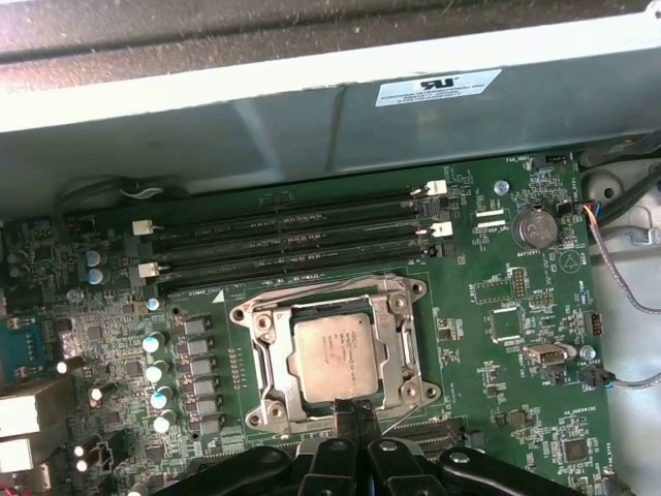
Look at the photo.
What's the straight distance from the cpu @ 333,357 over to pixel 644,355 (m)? I'd say 0.184 metres.
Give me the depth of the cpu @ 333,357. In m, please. 0.206 metres or so.
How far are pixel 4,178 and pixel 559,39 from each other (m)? roughly 0.170 metres
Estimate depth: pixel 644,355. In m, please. Maybe 0.235 metres.
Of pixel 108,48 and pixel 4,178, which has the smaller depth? Pixel 108,48.
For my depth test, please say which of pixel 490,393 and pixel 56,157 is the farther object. I think pixel 490,393.
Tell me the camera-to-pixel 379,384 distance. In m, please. Maybe 0.211 metres.
